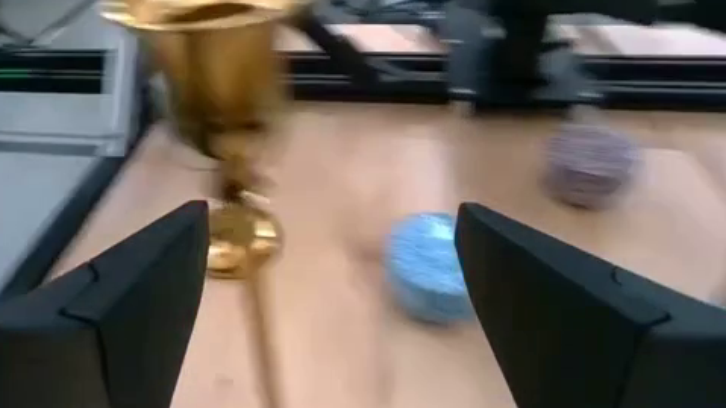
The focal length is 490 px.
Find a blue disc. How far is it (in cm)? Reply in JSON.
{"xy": [426, 281], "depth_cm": 27.4}
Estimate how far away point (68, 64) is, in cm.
58.0
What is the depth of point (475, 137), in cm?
43.8
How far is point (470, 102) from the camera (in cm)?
47.1
